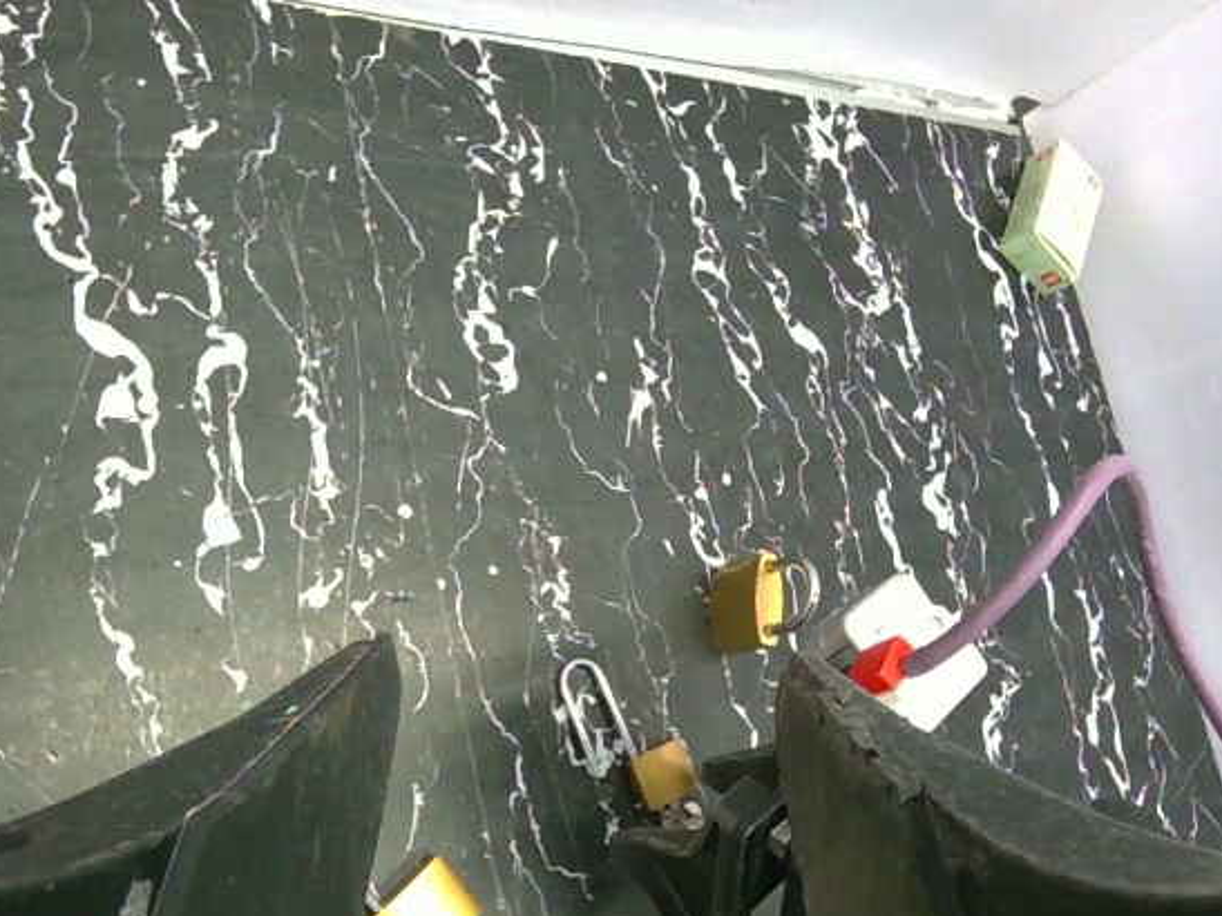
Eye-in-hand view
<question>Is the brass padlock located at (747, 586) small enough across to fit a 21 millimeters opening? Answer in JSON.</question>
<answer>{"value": false}</answer>
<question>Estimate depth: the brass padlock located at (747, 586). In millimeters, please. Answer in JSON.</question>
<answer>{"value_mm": 486}</answer>
